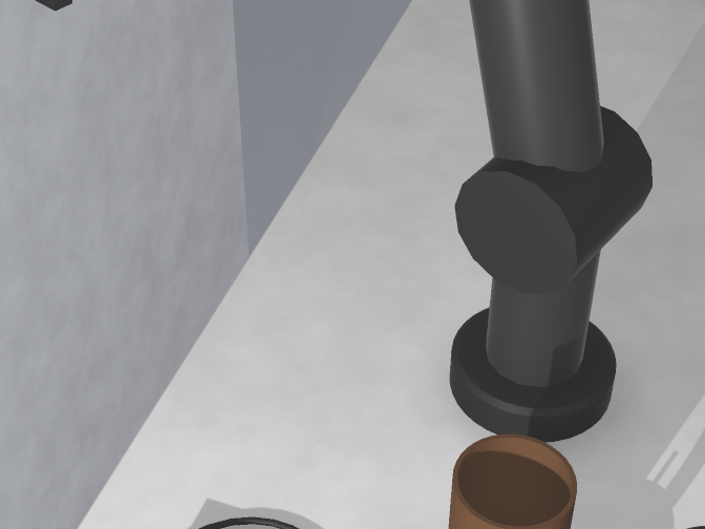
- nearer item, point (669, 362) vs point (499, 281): Point (499, 281).
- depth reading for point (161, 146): 61 inches.
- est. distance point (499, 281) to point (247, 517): 9 inches.
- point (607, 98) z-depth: 50 inches.
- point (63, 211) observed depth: 53 inches.
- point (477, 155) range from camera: 47 inches.
